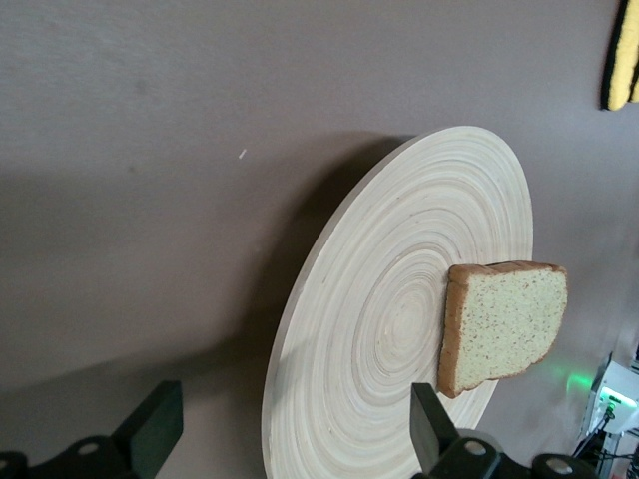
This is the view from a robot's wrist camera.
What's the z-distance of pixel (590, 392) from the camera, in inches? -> 39.6in
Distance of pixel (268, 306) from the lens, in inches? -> 8.5in
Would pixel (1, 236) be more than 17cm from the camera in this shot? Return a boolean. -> False
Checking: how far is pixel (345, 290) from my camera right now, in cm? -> 22.7cm
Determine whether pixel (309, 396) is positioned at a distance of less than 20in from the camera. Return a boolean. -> True
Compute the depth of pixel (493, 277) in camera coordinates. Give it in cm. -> 32.0cm
